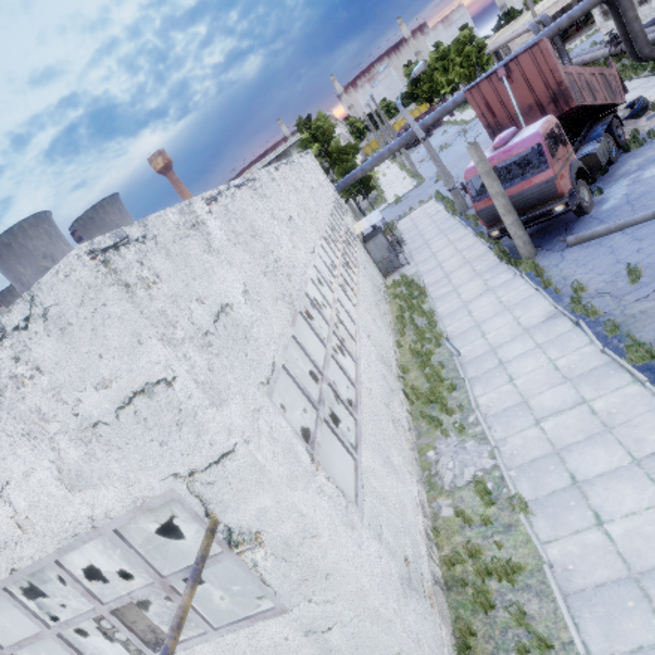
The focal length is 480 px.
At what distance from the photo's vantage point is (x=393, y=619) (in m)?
6.22

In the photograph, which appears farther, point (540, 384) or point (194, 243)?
point (540, 384)

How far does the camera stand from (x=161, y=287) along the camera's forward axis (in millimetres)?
5547

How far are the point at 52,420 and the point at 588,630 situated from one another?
7.76 meters

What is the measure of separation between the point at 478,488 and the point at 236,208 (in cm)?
754

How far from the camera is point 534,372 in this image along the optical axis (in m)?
12.6

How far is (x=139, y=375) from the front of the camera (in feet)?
16.6

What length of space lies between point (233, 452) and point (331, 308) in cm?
784

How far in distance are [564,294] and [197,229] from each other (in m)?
11.6

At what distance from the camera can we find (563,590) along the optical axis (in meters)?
7.54

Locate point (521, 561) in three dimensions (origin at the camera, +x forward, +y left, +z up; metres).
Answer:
(8.30, -3.25, -4.00)

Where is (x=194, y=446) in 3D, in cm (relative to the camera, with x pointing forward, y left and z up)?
(537, 157, -140)

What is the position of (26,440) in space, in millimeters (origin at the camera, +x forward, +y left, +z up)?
(5484, 3777, -1411)

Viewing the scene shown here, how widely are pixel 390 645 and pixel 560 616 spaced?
267 centimetres

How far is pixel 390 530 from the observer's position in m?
7.82

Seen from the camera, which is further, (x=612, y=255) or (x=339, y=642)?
(x=612, y=255)

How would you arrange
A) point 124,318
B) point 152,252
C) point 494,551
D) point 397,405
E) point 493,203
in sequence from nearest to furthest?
1. point 124,318
2. point 152,252
3. point 494,551
4. point 397,405
5. point 493,203

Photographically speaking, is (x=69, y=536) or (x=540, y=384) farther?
(x=540, y=384)

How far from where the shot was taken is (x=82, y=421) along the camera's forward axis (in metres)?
5.33

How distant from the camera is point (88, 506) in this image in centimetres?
583

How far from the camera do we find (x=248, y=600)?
10967 mm

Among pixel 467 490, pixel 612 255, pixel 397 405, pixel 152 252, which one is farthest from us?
pixel 612 255

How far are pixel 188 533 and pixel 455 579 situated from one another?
7628 millimetres
